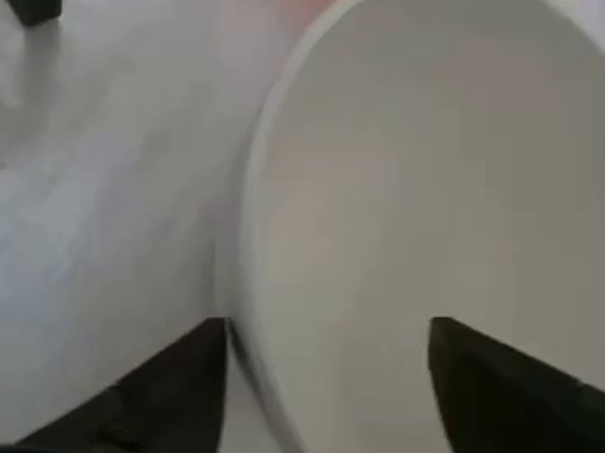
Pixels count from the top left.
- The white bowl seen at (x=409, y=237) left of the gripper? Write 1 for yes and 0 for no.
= 0
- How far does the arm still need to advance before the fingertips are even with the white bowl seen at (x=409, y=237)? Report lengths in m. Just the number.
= 0.084
